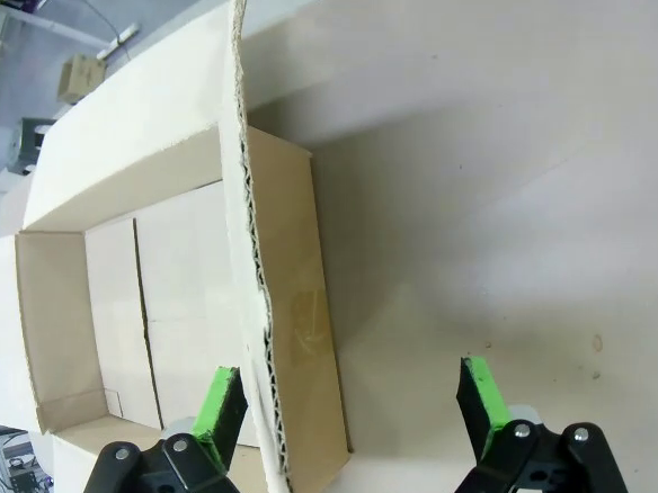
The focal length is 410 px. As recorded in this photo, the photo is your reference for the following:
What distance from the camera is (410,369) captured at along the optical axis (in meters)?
0.279

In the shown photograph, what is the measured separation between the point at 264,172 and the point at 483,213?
0.149m

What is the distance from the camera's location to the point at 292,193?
0.291 metres

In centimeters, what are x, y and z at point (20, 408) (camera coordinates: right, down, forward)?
(-37.7, 19.3, 36.5)

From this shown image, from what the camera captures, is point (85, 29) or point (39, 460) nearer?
point (39, 460)

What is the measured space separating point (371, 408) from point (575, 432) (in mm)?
224

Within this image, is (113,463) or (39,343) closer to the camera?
(113,463)

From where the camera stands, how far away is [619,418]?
0.683ft

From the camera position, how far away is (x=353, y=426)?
0.299 metres

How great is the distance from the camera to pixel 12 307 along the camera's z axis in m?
0.372

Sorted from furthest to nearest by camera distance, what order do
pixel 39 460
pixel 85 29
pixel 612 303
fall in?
1. pixel 85 29
2. pixel 39 460
3. pixel 612 303

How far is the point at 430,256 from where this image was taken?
0.897 feet

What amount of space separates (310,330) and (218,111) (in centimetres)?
16.1

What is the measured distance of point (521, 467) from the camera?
0.256 feet

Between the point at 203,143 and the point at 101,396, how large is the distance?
386 millimetres

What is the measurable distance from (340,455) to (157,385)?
0.229 m

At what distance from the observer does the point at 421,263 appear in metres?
0.277

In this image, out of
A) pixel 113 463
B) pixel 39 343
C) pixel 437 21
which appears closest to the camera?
pixel 113 463

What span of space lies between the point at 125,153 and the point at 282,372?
20.7cm

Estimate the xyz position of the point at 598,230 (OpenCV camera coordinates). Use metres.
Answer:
(0.173, -0.012, 0.221)

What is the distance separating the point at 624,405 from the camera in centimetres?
20.7

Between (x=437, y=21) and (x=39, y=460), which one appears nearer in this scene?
(x=437, y=21)

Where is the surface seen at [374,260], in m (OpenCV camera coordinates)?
(0.033, 0.010, 0.293)
